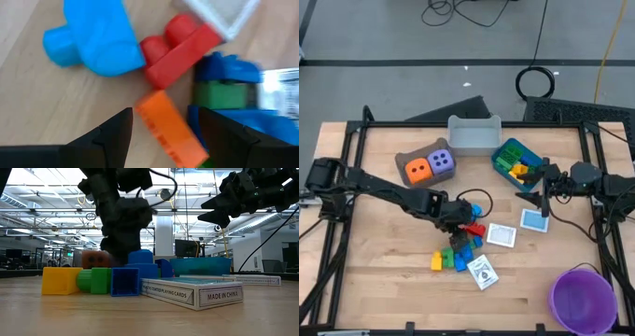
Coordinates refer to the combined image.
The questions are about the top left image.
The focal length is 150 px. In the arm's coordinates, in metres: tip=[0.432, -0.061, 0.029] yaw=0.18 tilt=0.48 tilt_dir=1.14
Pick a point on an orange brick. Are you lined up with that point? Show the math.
Orange brick: pixel (170, 128)
Where the gripper would land: (164, 112)
Offset right in the picture: about 0.004 m
Offset up in the picture: about -0.012 m
Picture right, in the arm's axes = (cos(yaw), sin(yaw)) = (cos(0.18), sin(0.18)) = (0.984, 0.179)
Picture up, in the arm's axes = (-sin(yaw), cos(yaw)) = (-0.179, 0.984)
Move = offset right * picture right + offset up * picture up = 0.004 * (0.984, 0.179) + (-0.012) * (-0.179, 0.984) = (0.006, -0.011) m
New position = tip + move = (0.432, -0.061) + (0.006, -0.011) = (0.438, -0.072) m
Distance to move = sqrt(0.006^2 + (-0.011)^2) = 0.013 m
Lined up (within 0.02 m)? 0.013 < 0.02, so yes
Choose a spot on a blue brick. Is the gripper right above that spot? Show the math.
Blue brick: pixel (96, 40)
Where the gripper would land: (164, 112)
Offset right in the picture: about -0.048 m
Offset up in the picture: about 0.049 m
Picture right, in the arm's axes = (cos(yaw), sin(yaw)) = (cos(0.18), sin(0.18)) = (0.984, 0.179)
Picture up, in the arm's axes = (-sin(yaw), cos(yaw)) = (-0.179, 0.984)
Move = offset right * picture right + offset up * picture up = -0.048 * (0.984, 0.179) + 0.049 * (-0.179, 0.984) = (-0.056, 0.040) m
New position = tip + move = (0.432, -0.061) + (-0.056, 0.040) = (0.376, -0.021) m
Distance to move = sqrt((-0.056)^2 + 0.040^2) = 0.069 m
Lined up (within 0.02 m)? 0.069 >= 0.02, so no
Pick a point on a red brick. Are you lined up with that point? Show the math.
Red brick: pixel (180, 49)
Where the gripper would land: (164, 112)
Offset right in the picture: about 0.013 m
Offset up in the picture: about 0.047 m
Picture right, in the arm's axes = (cos(yaw), sin(yaw)) = (cos(0.18), sin(0.18)) = (0.984, 0.179)
Picture up, in the arm's axes = (-sin(yaw), cos(yaw)) = (-0.179, 0.984)
Move = offset right * picture right + offset up * picture up = 0.013 * (0.984, 0.179) + 0.047 * (-0.179, 0.984) = (0.004, 0.049) m
New position = tip + move = (0.432, -0.061) + (0.004, 0.049) = (0.436, -0.012) m
Distance to move = sqrt(0.004^2 + 0.049^2) = 0.049 m
Lined up (within 0.02 m)? 0.049 >= 0.02, so no
